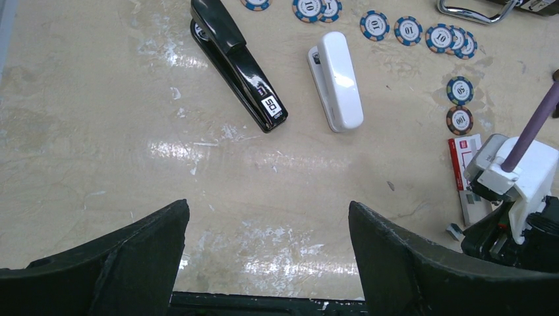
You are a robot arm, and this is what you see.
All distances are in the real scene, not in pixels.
From point [132, 231] to point [51, 252] it is 10.4 inches.
The distance from the camera to point [468, 268] is 2.5 inches.
Comparing point [132, 231] and point [175, 149], the more distant object is point [175, 149].
